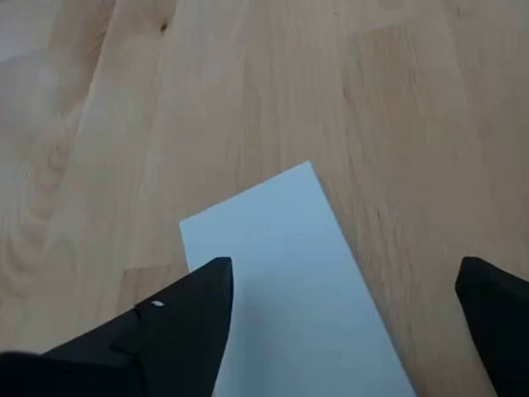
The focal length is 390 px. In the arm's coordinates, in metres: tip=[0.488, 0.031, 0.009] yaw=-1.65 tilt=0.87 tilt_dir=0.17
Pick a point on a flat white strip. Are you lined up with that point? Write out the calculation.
Flat white strip: at (303, 307)
Going straight down, the gripper lands at: (350, 285)
Offset right in the picture ≈ -0.015 m
Offset up in the picture ≈ -0.005 m
Picture right, in the arm's axes = (cos(yaw), sin(yaw)) = (cos(-1.65), sin(-1.65)) = (-0.079, -0.997)
Picture up, in the arm's axes = (-sin(yaw), cos(yaw)) = (0.997, -0.079)
Move = offset right · picture right + offset up · picture up = -0.015 · (-0.079, -0.997) + (-0.005) · (0.997, -0.079) = (-0.004, 0.015) m
Goal = tip + move = (0.488, 0.031) + (-0.004, 0.015) = (0.484, 0.046) m
Distance to move = √((-0.004)² + 0.015²) = 0.016 m
Lined up (within 0.02 m)? 0.016 < 0.02, so yes
